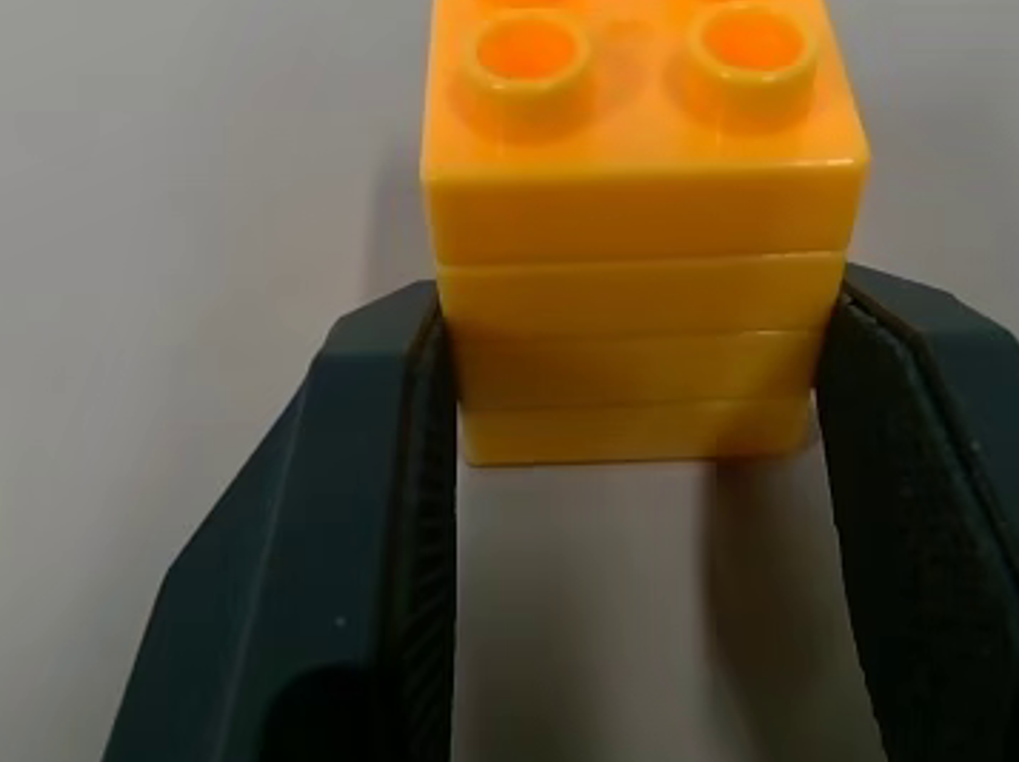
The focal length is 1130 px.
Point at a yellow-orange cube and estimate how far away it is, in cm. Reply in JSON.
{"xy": [637, 178], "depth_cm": 7.8}
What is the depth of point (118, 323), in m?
0.108
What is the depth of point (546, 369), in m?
0.094
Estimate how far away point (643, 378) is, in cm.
9.5
